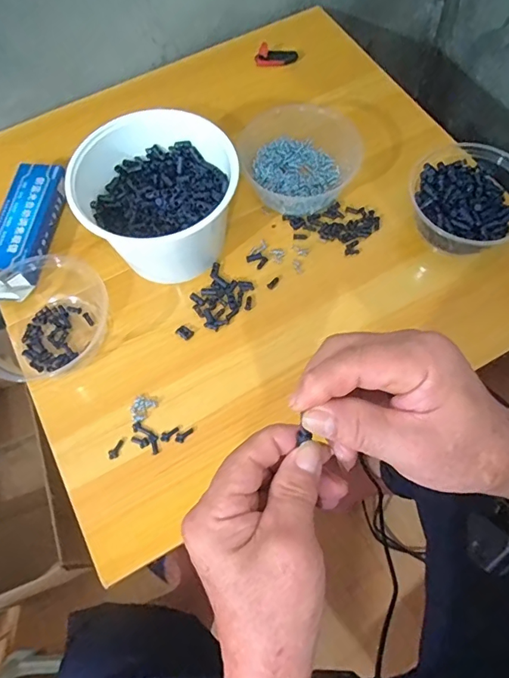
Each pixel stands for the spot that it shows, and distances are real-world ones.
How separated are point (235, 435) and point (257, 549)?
9.85 inches

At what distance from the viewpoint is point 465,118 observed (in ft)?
2.966

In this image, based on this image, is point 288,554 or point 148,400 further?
point 148,400

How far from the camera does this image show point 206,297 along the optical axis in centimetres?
52.7

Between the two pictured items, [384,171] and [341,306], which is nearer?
[341,306]

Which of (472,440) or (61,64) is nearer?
(472,440)

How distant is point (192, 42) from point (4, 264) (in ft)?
1.374

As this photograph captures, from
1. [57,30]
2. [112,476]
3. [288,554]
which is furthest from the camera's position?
[57,30]

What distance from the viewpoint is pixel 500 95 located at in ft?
2.712

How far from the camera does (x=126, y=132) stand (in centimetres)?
51.1

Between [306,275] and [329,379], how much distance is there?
12.36 inches

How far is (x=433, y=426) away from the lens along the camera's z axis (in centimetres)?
22.8

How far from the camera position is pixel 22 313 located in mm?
533

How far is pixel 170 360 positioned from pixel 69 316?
12.6cm

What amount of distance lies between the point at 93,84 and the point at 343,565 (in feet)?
2.912

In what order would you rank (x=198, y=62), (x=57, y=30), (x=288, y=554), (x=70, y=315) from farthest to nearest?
(x=198, y=62)
(x=57, y=30)
(x=70, y=315)
(x=288, y=554)

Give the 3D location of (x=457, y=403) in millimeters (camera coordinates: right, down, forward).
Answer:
(98, 31, 228)

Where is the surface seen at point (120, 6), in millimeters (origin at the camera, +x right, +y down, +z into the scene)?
(-170, -420, 598)

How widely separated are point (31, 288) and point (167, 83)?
343 millimetres

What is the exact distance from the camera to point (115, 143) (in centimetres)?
51.2

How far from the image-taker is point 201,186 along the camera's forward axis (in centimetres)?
49.1

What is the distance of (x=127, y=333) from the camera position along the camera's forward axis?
1.709ft

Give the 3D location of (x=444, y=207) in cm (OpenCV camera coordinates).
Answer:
(20.1, -13.9, 50.0)
